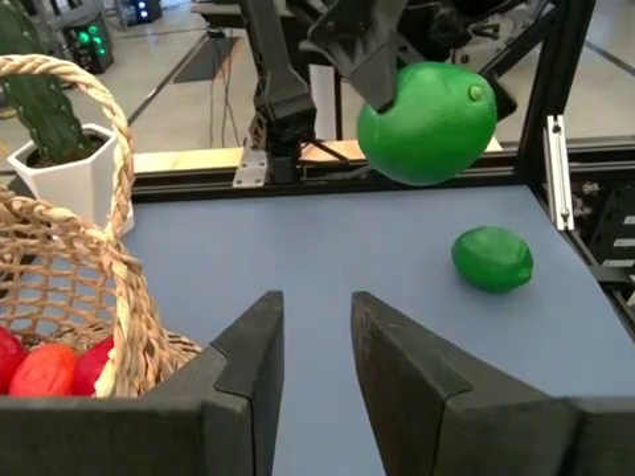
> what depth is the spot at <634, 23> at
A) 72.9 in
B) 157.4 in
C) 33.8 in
B
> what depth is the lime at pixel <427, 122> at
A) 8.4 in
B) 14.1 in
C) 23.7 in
A
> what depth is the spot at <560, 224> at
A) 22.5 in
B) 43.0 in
A
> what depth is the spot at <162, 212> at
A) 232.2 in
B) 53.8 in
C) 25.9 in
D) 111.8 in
C
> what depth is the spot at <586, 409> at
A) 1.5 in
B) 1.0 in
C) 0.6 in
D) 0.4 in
A
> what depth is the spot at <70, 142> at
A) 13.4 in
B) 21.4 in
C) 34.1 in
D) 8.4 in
B
